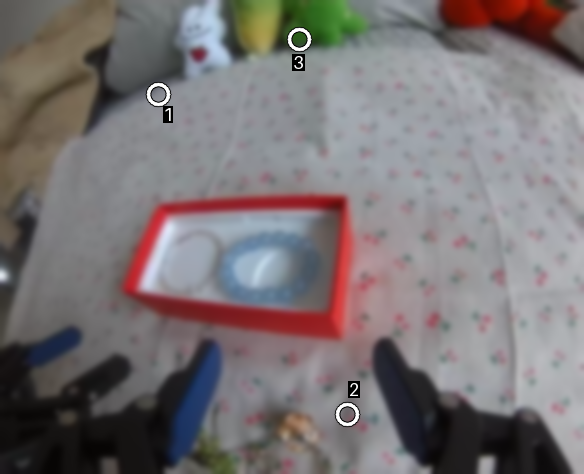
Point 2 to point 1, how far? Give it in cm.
57.9 centimeters
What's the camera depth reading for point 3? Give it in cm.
49.3 centimeters
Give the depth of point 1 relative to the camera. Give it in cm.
47.1 centimeters
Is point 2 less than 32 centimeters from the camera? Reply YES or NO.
YES
